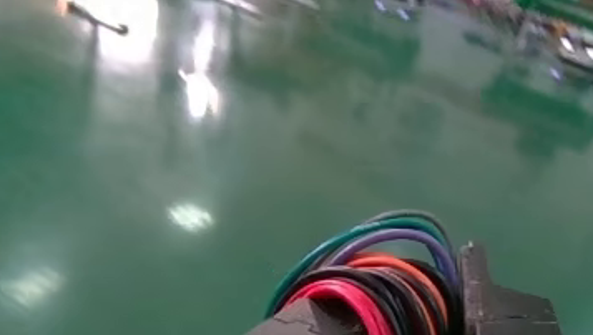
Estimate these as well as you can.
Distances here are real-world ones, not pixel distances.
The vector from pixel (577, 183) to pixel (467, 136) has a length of 0.63 meters.
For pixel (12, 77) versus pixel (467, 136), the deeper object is pixel (467, 136).
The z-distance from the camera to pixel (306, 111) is 3.60 meters.
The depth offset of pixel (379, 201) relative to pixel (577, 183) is -0.69 meters.
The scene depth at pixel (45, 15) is 4.04 meters.
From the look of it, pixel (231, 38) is 4.37 meters from the camera.
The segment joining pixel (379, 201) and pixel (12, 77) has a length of 1.61 meters.
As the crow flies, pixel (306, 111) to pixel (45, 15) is 1.48 meters.
